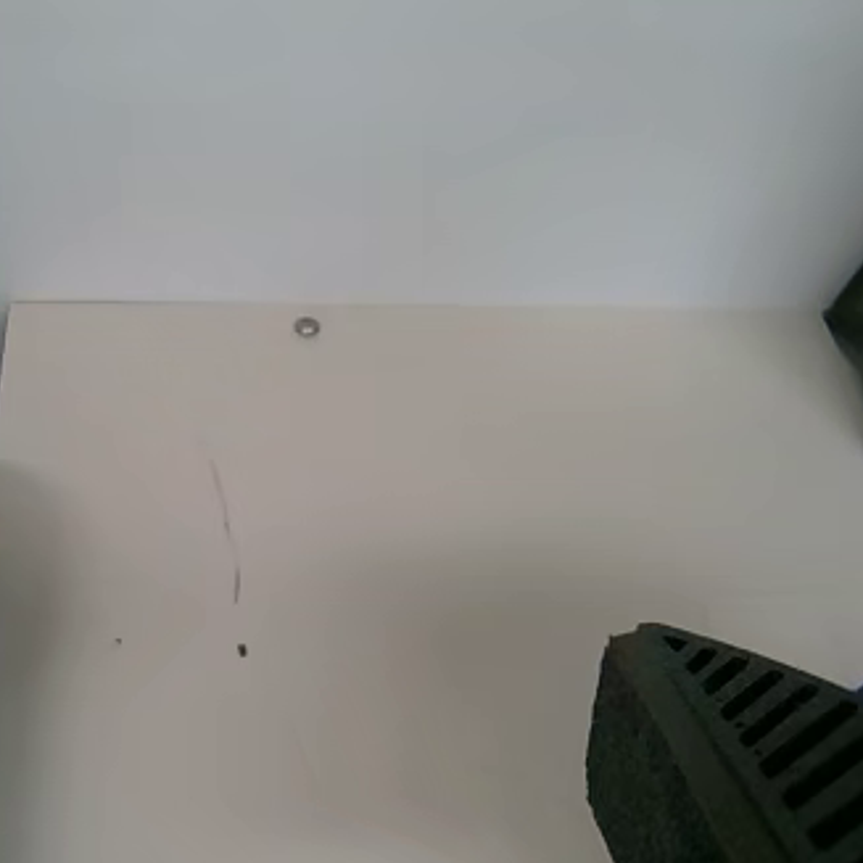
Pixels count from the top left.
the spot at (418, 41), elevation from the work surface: 6.3 in
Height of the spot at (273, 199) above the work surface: 2.8 in
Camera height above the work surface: 17.3 in
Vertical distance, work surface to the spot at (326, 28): 6.5 in
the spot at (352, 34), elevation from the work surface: 6.4 in
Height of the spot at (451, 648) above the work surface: 0.0 in
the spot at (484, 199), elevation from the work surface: 2.9 in
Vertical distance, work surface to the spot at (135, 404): 0.0 in
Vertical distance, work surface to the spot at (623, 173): 3.6 in
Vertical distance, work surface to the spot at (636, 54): 6.1 in
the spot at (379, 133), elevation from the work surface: 4.4 in
